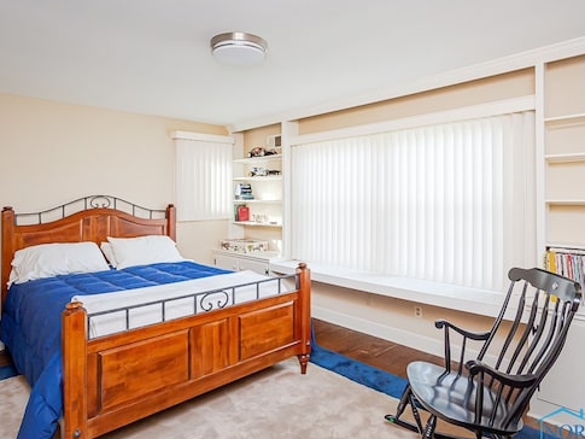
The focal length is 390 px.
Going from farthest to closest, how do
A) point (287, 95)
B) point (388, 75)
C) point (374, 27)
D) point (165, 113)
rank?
1. point (165, 113)
2. point (287, 95)
3. point (388, 75)
4. point (374, 27)

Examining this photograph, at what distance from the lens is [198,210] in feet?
16.7

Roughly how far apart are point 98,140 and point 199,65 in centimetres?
198

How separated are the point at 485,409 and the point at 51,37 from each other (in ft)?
10.6

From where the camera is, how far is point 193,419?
2.49 m

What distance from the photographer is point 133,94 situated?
372 centimetres

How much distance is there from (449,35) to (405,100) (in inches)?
49.5

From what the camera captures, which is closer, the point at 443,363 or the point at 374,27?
the point at 374,27

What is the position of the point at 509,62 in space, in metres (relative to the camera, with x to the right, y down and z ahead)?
(1.58, -1.15, 2.86)

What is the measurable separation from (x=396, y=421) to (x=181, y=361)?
1379 mm

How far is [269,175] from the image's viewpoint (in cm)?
503

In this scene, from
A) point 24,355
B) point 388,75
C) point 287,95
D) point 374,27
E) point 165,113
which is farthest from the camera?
point 165,113

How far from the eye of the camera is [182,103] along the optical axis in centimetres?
408

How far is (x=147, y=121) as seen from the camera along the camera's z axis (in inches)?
183

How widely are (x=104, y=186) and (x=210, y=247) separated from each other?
5.19ft

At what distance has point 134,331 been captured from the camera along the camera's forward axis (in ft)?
7.40

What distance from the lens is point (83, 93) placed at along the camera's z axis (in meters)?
3.66

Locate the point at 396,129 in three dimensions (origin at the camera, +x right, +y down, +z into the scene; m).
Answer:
(0.98, -0.86, 3.72)

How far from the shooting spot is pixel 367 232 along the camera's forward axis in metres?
4.11

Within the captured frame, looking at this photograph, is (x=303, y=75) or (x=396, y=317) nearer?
(x=303, y=75)

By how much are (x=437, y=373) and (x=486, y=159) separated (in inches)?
70.9

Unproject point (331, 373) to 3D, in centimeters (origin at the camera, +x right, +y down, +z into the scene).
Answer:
(30, 122, 316)

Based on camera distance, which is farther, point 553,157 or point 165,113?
point 165,113
